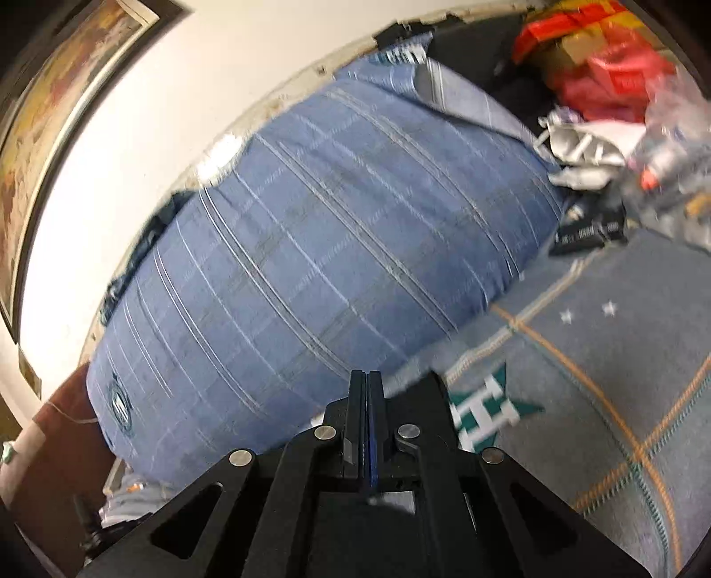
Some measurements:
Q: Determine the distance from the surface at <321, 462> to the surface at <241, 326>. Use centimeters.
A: 36.9 cm or so.
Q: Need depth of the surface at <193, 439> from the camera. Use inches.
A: Maybe 16.7 in.
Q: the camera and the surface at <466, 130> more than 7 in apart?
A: yep
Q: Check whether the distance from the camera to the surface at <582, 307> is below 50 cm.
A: yep
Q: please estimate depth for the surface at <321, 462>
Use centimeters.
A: Roughly 6.8 cm.
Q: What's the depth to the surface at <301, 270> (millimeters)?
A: It's 374 mm away.
